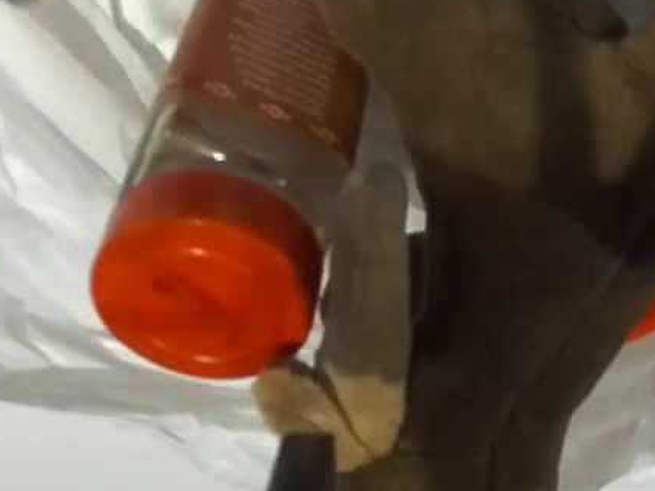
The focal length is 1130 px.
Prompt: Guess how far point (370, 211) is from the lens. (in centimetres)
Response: 21.8

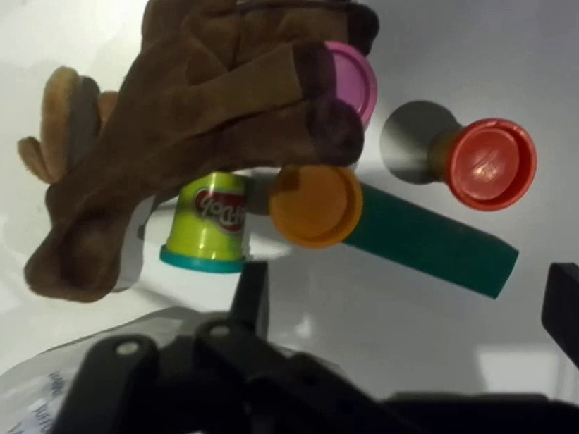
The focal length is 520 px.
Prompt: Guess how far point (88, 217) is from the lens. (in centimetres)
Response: 27.6

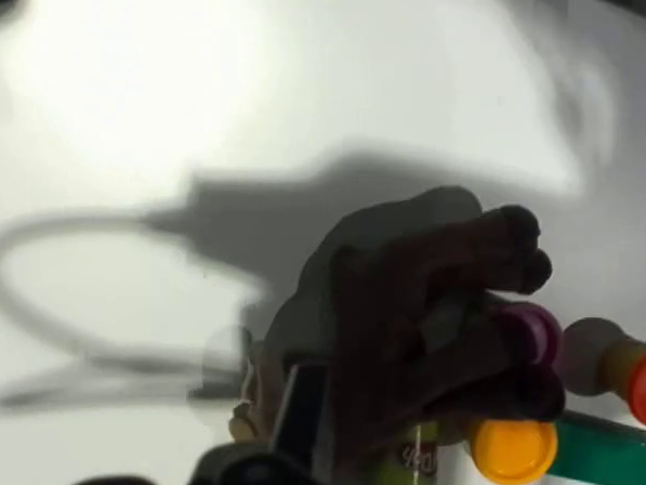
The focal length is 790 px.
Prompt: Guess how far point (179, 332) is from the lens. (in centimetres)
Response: 45.8

